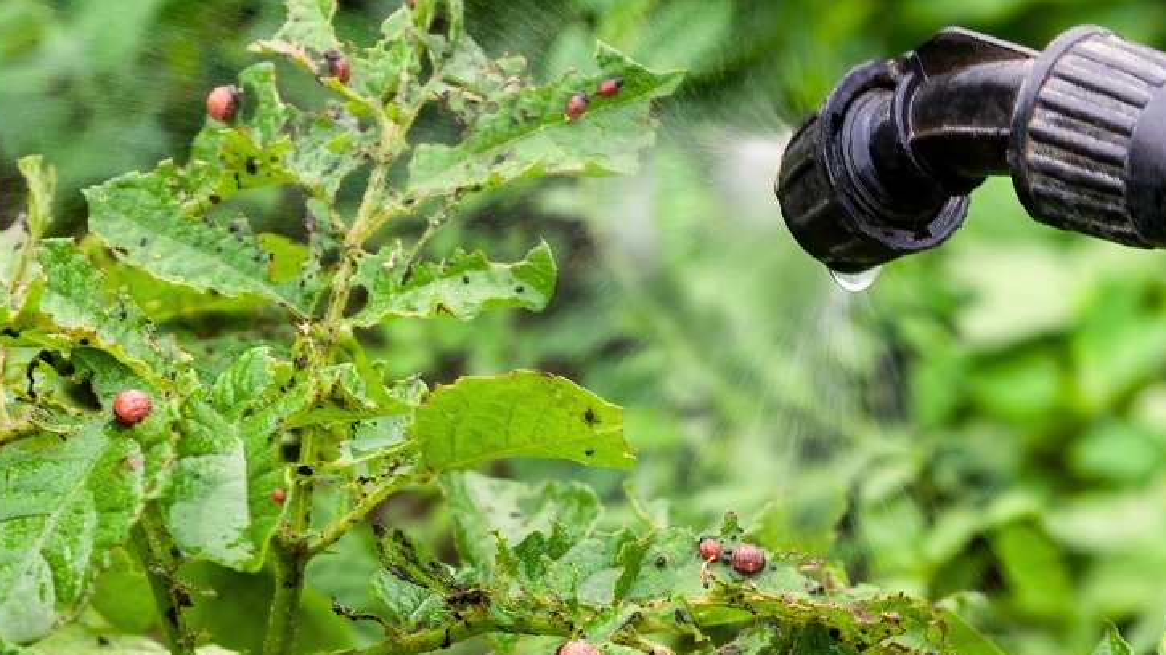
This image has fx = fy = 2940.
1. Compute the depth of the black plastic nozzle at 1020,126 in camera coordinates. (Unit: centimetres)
51
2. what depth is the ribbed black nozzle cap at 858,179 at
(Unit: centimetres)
56
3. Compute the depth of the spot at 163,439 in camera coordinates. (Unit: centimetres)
42
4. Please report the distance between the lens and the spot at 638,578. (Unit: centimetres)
44
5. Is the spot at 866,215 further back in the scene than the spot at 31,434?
Yep.
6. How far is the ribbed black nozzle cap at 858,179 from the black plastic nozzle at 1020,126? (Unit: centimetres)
6
